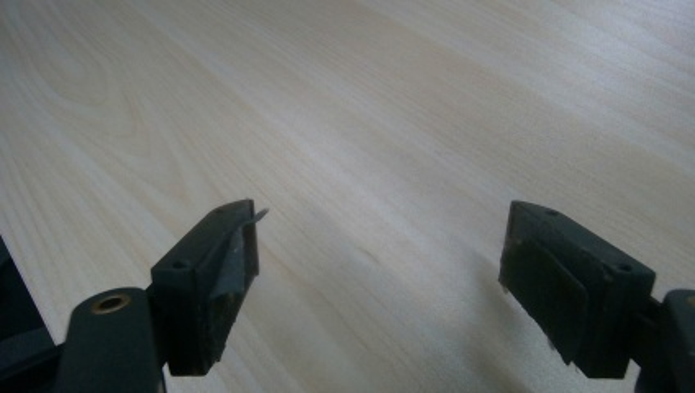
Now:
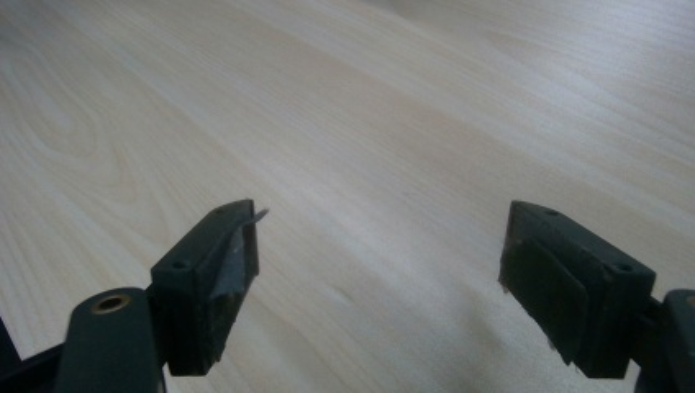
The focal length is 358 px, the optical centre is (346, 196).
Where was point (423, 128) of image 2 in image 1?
[459, 83]
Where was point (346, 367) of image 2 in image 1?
[371, 332]
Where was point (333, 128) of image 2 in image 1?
[360, 81]
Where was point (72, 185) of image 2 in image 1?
[84, 135]
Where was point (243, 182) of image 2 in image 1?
[262, 136]
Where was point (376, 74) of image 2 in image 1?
[407, 23]
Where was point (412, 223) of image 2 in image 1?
[444, 184]
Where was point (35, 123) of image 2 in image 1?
[44, 70]
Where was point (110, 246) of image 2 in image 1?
[124, 199]
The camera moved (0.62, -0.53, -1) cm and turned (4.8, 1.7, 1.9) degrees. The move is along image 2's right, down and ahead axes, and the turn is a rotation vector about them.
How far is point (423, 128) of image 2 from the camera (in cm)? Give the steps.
Match in image 1: (459, 83)
Lens distortion: small
With the camera's turn undone = (459, 83) rotated by (-4.8, -1.7, -1.9) degrees = (442, 113)
Disparity in x = 442 - 423 = 19 px
Pixels from centre = 442 - 346 = 96 px
Depth = (focal length * move right - pixels from centre * move ahead) / disparity = (358 * 0.62 - 96 * (-1)) / 19 = (221.96 - (-96)) / 19 = 317.96 / 19 = 16.7 cm
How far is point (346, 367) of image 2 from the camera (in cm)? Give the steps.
Match in image 1: (371, 332)
Lens distortion: small
With the camera's turn undone = (371, 332) rotated by (-4.8, -1.7, -1.9) degrees = (366, 366)
Disparity in x = 366 - 346 = 20 px
Pixels from centre = 366 - 346 = 20 px
Depth = (focal length * move right - pixels from centre * move ahead) / disparity = (358 * 0.62 - 20 * (-1)) / 20 = (221.96 - (-20)) / 20 = 241.96 / 20 = 12.1 cm
